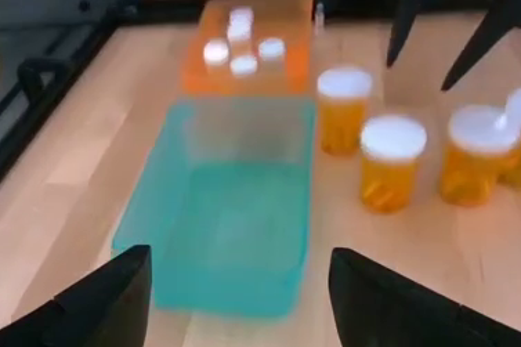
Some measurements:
[request] Sorting the image centre and the white round bottle cap @ 394,133 by x descending, which comes first, the object or the centre?
[reply] the object
[request] Someone sharing the camera's viewpoint is told to glance toward the white round bottle cap @ 394,133. With 12 o'clock straight ahead, should they glance nearer 3 o'clock or 9 o'clock?
[reply] 3 o'clock
